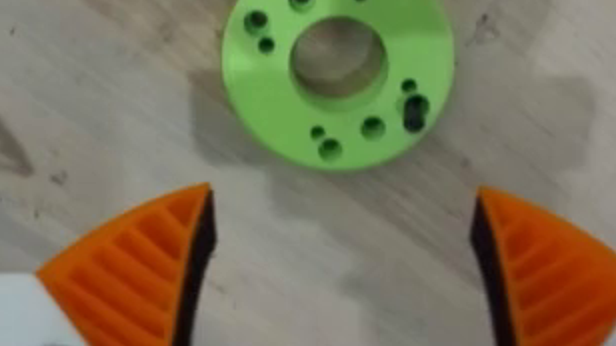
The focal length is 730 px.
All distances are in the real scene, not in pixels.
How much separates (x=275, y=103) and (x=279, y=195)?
54 millimetres

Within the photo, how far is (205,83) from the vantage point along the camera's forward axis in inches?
11.92

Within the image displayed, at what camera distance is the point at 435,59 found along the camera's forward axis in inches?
10.84

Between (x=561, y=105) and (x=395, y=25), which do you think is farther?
(x=561, y=105)

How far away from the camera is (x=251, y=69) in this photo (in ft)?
0.914

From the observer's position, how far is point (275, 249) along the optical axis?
0.335 metres

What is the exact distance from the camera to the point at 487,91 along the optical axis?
0.301 meters

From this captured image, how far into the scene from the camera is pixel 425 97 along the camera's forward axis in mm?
286

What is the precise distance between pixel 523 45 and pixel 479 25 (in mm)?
20

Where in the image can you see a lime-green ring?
(337, 125)

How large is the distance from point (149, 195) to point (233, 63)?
81mm

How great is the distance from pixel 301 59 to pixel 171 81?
5.5cm

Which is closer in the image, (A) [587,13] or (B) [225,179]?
(A) [587,13]

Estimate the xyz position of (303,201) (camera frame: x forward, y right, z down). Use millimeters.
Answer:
(325, -2, 12)

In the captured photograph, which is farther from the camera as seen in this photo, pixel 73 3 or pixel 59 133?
pixel 59 133

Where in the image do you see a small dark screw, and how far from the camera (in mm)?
[415, 115], 283 mm

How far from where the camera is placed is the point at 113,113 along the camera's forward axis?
12.17 inches

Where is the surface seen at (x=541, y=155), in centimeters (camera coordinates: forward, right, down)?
(31.3, 10.0, -0.8)

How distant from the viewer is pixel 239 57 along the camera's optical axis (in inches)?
10.91
